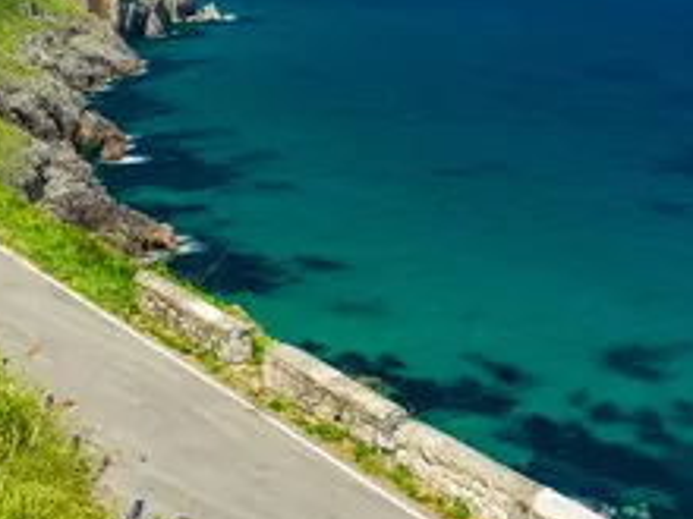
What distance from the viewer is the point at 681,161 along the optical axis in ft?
212

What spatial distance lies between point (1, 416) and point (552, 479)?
20.4m

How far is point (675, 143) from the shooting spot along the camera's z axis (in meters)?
70.1

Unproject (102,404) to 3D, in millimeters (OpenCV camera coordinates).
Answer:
(-3998, 2355, 14329)

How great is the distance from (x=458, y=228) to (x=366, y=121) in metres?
27.6

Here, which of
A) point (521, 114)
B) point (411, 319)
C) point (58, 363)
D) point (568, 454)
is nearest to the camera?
point (58, 363)

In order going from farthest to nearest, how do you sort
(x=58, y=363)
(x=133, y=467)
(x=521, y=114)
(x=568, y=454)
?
(x=521, y=114), (x=568, y=454), (x=58, y=363), (x=133, y=467)

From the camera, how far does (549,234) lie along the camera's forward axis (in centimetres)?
4855

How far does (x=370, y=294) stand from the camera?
39.3 m

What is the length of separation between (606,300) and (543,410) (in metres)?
11.1

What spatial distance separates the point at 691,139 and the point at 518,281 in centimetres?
3611

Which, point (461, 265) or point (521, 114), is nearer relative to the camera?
point (461, 265)

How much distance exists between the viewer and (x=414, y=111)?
257 ft

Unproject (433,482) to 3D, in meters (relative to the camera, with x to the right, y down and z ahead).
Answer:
(1.20, 3.24, 13.38)

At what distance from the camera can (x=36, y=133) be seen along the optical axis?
173ft

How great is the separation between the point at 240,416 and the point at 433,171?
46.6 m

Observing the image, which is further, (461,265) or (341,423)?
(461,265)

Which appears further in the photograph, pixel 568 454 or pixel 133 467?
pixel 568 454

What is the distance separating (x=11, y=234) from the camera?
21754mm

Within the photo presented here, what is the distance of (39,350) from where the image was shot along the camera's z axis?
618 inches

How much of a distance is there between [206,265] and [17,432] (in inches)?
1274

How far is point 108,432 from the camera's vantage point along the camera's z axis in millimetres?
13572

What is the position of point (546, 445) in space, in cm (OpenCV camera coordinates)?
(599, 567, 2865)
